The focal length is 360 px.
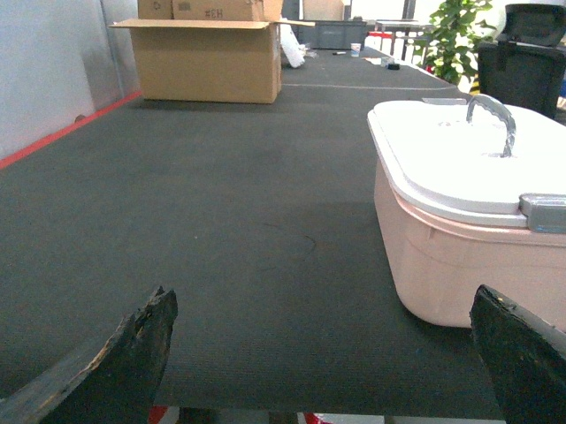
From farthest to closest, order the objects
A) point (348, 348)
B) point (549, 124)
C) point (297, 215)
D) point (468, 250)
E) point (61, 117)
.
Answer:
point (61, 117) > point (297, 215) > point (549, 124) > point (348, 348) > point (468, 250)

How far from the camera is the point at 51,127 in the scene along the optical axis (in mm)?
910

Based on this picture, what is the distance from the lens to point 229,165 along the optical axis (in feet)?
2.438

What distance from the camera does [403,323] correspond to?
0.378 meters

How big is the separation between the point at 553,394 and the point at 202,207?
55.8 cm

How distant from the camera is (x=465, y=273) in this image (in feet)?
1.006

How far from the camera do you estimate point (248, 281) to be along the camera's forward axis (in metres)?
0.433

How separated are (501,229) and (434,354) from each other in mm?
152

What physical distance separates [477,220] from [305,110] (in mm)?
930

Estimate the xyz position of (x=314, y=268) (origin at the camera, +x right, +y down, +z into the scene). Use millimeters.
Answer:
(32, 60, 453)

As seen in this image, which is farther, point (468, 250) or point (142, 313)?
point (468, 250)

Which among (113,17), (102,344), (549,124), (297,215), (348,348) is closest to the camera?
(102,344)

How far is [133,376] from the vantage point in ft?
0.267

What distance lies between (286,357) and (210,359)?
74 millimetres

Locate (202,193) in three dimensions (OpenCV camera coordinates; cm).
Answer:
(-15.2, -5.2, 63.3)

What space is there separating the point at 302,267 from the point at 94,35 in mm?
1063

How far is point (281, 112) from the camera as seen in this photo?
110.0 cm

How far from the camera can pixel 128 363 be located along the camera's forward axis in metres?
0.080

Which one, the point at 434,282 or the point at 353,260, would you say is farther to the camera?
the point at 353,260

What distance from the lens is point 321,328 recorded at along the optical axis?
0.375 m

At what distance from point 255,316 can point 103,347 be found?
0.322 metres

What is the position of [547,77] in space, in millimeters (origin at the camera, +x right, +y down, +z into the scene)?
(1044, -586, 1425)
